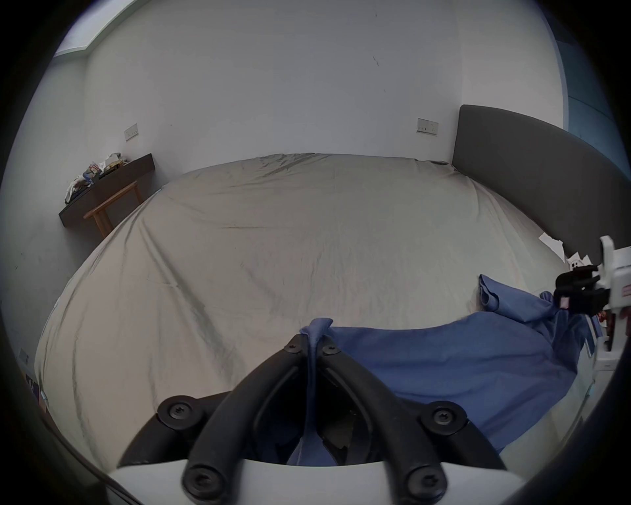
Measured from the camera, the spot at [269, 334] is 22 cm away.
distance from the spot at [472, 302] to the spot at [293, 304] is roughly 29 cm
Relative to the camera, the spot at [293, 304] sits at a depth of 25 cm.
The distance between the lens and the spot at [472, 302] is 23 cm.
